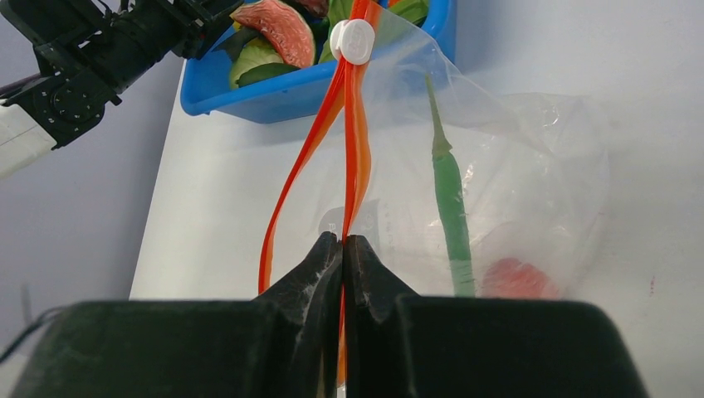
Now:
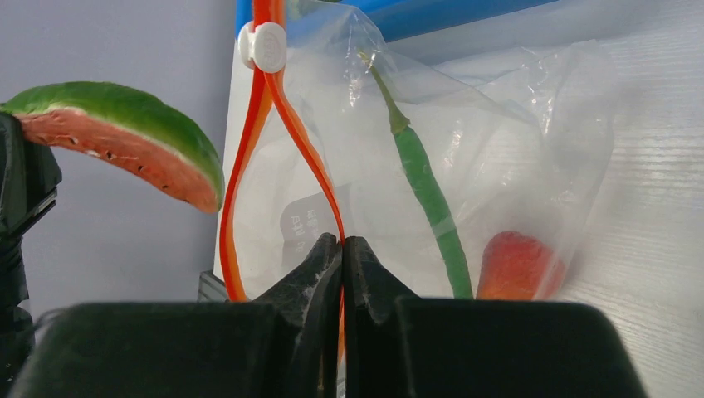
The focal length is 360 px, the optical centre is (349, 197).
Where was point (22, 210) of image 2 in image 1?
moved
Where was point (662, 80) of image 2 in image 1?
[489, 144]
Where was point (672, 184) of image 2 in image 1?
[502, 211]
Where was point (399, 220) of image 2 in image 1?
hidden
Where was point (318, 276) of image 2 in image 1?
on the gripper
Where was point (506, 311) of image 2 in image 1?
on the gripper
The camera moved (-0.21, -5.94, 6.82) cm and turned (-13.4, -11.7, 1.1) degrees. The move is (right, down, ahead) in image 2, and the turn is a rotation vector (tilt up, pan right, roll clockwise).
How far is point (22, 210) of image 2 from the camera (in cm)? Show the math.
In image 1: it moved, so can't triangulate
Depth by eye ≈ 25.5 cm
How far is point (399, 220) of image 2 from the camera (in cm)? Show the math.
In image 1: hidden, so can't triangulate
Depth by eye ≈ 39.7 cm
